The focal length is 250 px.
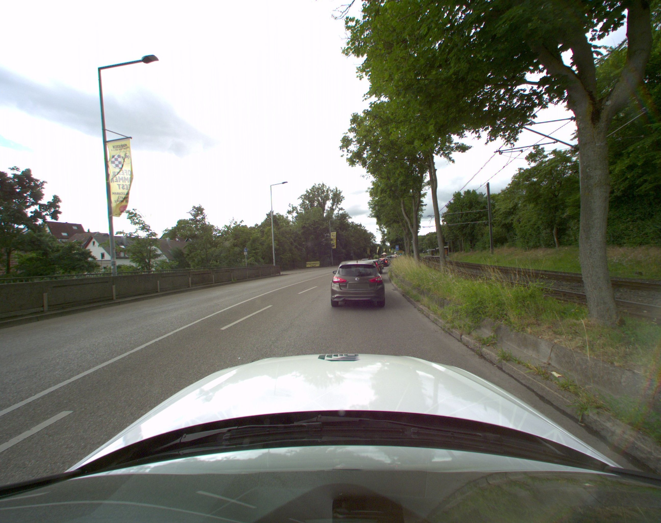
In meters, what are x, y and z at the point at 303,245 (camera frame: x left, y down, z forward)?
(6.69, -2.97, 52.01)

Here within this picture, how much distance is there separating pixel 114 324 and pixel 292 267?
1514 inches

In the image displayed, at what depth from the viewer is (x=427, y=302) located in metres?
7.08

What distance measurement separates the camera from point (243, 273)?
63.8 feet

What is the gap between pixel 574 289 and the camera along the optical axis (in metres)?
9.82

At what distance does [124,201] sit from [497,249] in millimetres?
44030

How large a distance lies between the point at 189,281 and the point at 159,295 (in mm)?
2676

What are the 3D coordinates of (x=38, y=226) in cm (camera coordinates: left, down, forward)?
(1640, -185, 1366)

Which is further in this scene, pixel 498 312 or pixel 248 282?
pixel 248 282

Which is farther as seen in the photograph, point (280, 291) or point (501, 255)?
point (501, 255)

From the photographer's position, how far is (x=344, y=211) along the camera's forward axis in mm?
70432

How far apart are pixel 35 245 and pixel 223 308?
484 inches

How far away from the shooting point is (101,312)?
7.90 metres

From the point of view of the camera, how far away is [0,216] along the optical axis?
12.4 meters

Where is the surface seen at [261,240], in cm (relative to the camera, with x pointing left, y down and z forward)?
(1203, -312, 4036)

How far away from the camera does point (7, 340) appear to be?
510 centimetres

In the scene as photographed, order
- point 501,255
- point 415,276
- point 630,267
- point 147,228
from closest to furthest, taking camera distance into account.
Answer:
point 415,276 → point 630,267 → point 147,228 → point 501,255

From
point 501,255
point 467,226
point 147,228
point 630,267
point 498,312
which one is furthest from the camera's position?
point 467,226

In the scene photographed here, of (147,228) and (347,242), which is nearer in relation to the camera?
(147,228)

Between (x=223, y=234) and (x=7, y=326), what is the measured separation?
3389 centimetres

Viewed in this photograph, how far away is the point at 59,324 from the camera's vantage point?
6.41 metres

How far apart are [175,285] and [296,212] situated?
203ft

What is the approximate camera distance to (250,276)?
20476 millimetres
